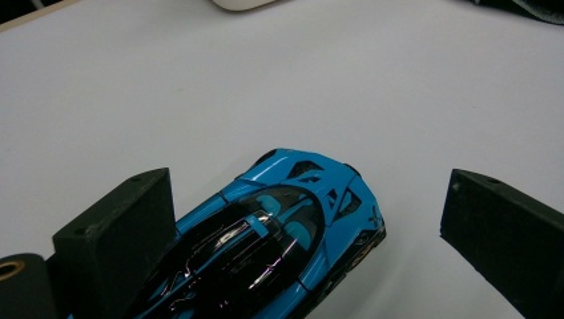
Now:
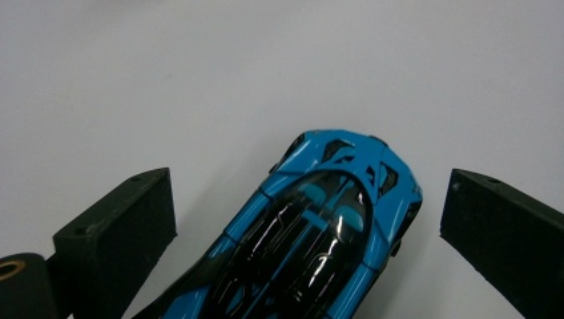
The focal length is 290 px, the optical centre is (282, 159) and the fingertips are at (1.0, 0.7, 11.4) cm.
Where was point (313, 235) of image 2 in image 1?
[250, 240]
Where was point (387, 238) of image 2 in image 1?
[330, 262]
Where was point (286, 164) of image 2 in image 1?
[251, 174]
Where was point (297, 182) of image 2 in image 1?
[257, 192]
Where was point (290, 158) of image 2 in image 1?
[257, 169]
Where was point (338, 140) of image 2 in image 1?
[309, 161]
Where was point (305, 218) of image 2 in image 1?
[248, 223]
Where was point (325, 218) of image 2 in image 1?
[270, 228]
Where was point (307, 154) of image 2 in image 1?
[275, 169]
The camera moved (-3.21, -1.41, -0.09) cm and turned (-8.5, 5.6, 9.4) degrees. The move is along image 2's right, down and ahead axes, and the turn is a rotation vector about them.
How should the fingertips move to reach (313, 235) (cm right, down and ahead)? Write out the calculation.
Same point in image 1: (250, 240)
Lens distortion: small
Corrected for the turn = (250, 240) rotated by (8.5, -5.6, -9.4) degrees = (232, 202)
Parallax in x = 232 - 313 = -81 px
Pixels from centre = 232 - 282 = -50 px
Depth = (focal length * move right - pixels from centre * move ahead) / parallax = (290 * (-3.21) - (-50) * (-0.09)) / (-81) = (-930.9 - 4.5) / (-81) = -935.4 / (-81) = 11.5 cm
Right of the camera = (x - centre x) * depth / focal length = (313 - 282) * 11.5 / 290 = 1.2 cm
Down from the camera = (y - centre y) * depth / focal length = (235 - 159) * 11.5 / 290 = 3.0 cm
From the fingertips = (right, down, depth) - fingertips = (1.2, 3.0, 11.5) - (1.0, 0.7, 11.4) = (0.2, 2.3, 0.1) cm
Between the fingers? no
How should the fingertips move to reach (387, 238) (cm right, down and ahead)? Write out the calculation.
Same point in image 1: (330, 262)
Lens distortion: small
Corrected for the turn = (330, 262) rotated by (8.5, -5.6, -9.4) degrees = (312, 208)
Parallax in x = 312 - 387 = -75 px
Pixels from centre = 312 - 282 = 30 px
Depth = (focal length * move right - pixels from centre * move ahead) / parallax = (290 * (-3.21) - 30 * (-0.09)) / (-75) = (-930.9 - (-2.7)) / (-75) = -928.2 / (-75) = 12.4 cm
Right of the camera = (x - centre x) * depth / focal length = (387 - 282) * 12.4 / 290 = 4.5 cm
Down from the camera = (y - centre y) * depth / focal length = (238 - 159) * 12.4 / 290 = 3.4 cm
From the fingertips = (right, down, depth) - fingertips = (4.5, 3.4, 12.4) - (1.0, 0.7, 11.4) = (3.5, 2.7, 1.0) cm
Between the fingers? no
